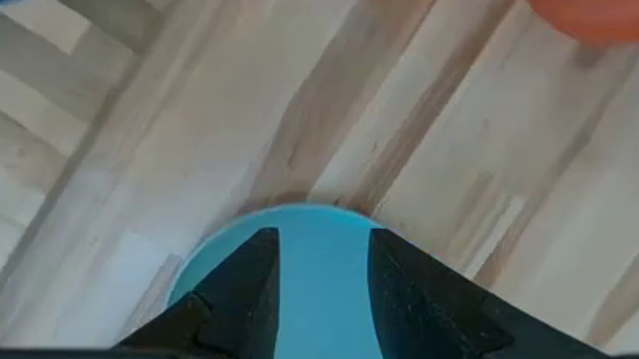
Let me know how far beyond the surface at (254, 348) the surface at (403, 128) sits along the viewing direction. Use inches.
approx. 10.7 in
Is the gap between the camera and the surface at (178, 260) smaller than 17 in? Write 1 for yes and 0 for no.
1
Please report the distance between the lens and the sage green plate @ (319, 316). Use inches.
approx. 13.9 in
